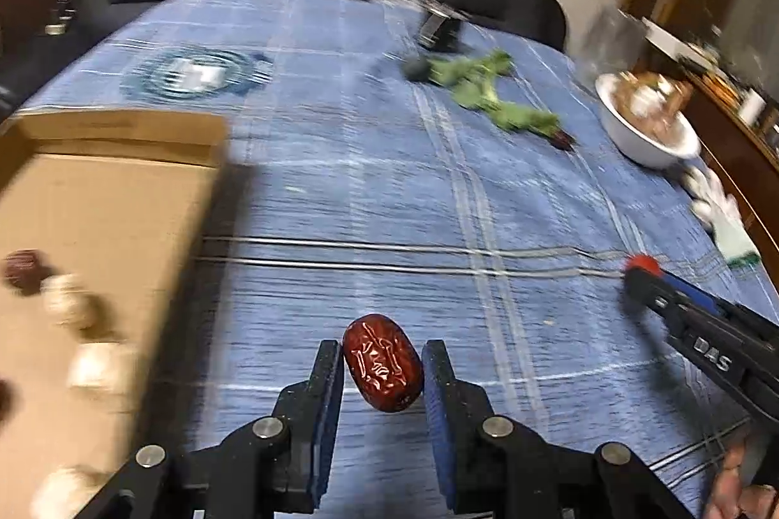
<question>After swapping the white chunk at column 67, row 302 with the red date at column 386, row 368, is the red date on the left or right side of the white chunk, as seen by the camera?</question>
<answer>left</answer>
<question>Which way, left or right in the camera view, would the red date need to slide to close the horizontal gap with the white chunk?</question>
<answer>left</answer>
